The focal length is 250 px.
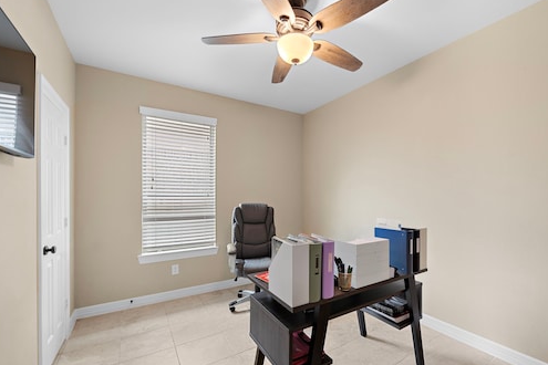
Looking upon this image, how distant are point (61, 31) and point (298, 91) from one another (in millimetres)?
2262

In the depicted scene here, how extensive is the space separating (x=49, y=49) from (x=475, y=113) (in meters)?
3.28

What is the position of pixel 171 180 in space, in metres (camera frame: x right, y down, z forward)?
(-1.22, -0.01, 3.19)

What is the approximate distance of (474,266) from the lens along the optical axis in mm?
1916

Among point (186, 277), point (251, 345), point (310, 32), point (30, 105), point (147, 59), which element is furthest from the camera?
point (186, 277)

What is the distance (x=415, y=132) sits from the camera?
7.89 ft

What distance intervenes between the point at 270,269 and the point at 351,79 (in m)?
2.45

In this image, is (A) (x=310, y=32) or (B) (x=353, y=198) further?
(B) (x=353, y=198)

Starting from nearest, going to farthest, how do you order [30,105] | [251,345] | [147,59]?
[30,105]
[251,345]
[147,59]

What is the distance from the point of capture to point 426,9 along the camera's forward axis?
1764 millimetres

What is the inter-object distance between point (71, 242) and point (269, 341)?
2274 millimetres

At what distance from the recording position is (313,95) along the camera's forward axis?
338 centimetres

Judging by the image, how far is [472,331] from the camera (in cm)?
189

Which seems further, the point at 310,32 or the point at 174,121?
the point at 174,121

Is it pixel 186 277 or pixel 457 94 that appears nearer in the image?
pixel 457 94

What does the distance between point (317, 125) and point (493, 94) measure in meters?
2.25

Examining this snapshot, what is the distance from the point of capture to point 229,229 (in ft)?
11.4

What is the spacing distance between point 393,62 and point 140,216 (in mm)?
3224

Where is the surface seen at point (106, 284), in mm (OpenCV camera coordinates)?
(-1751, 1107, 2807)

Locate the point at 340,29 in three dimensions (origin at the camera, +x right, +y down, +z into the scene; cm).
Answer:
(55, -122, 202)

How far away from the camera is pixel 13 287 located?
55.3 inches

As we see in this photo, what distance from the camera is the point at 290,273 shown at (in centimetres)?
114

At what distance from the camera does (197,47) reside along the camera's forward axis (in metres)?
2.41
